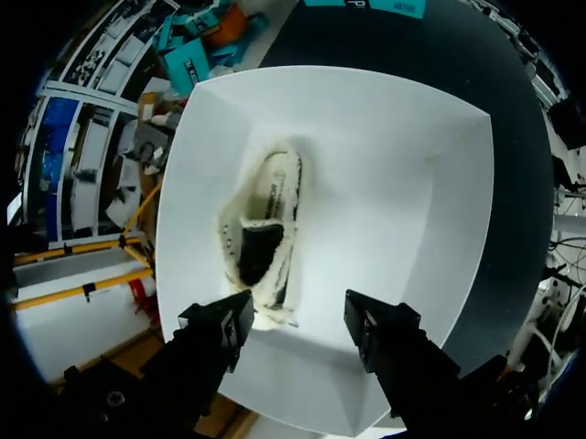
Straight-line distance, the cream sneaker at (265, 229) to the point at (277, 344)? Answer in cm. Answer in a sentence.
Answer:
The straight-line distance between the cream sneaker at (265, 229) and the point at (277, 344) is 22.2 centimetres.
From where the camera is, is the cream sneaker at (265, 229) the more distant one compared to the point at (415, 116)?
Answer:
yes
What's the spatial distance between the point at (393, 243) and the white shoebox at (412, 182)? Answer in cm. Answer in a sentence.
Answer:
The real-world distance between the point at (393, 243) and the white shoebox at (412, 182) is approximately 8.8 centimetres.
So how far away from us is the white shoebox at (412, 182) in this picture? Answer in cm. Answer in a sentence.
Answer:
The camera sees the white shoebox at (412, 182) at a depth of 22.5 centimetres.
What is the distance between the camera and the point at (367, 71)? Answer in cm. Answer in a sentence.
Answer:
The distance from the camera to the point at (367, 71) is 10.7 centimetres.
